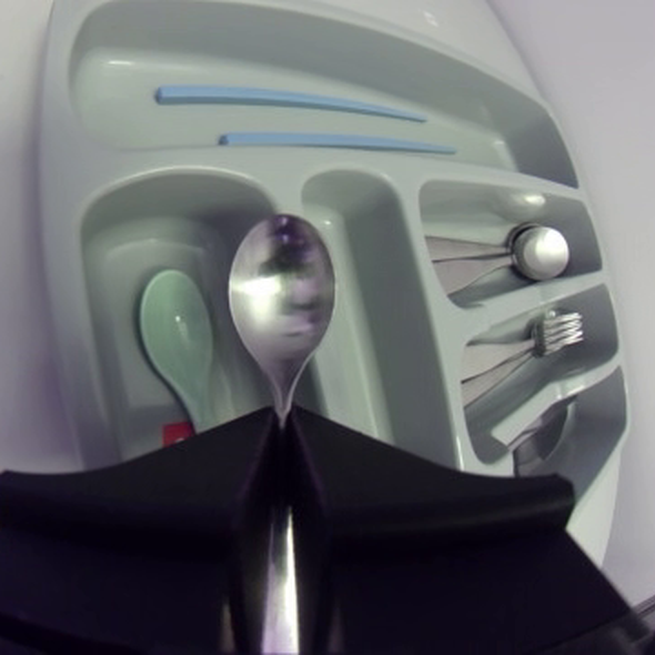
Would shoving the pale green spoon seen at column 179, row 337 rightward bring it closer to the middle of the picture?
yes
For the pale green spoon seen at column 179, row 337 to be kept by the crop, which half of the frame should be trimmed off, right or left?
right
